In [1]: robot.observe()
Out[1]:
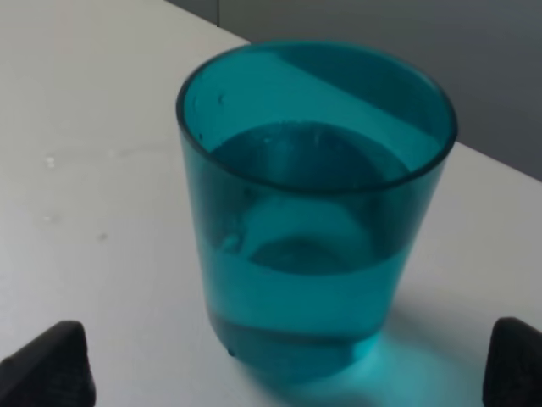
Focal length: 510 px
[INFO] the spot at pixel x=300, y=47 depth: 15.6 cm.
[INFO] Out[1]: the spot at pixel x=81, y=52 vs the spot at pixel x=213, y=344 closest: The spot at pixel x=213, y=344.
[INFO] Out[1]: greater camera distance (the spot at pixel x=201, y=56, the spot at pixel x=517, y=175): The spot at pixel x=201, y=56.
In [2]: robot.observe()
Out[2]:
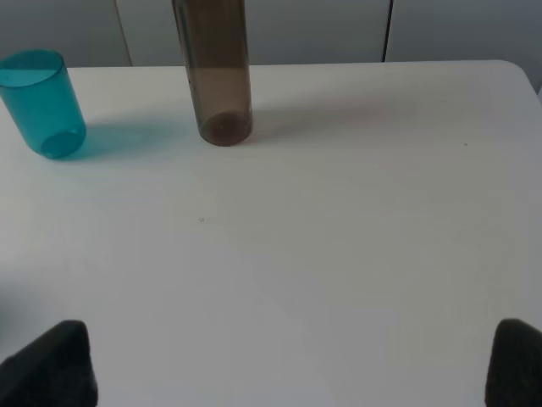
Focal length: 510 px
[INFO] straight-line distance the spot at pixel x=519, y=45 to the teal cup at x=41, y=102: 68.1 cm.
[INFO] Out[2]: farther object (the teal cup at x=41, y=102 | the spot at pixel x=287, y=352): The teal cup at x=41, y=102.
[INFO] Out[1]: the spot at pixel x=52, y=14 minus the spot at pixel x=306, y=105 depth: 18.7 cm.
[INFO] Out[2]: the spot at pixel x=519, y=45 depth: 79.4 cm.
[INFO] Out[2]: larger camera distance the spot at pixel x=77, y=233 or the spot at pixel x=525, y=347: The spot at pixel x=77, y=233.
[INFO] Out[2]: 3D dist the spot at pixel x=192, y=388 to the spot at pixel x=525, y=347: 31.0 cm.
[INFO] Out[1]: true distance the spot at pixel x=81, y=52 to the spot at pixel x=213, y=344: 22.1 cm.
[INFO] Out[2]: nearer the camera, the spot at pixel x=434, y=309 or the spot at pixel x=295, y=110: The spot at pixel x=434, y=309.
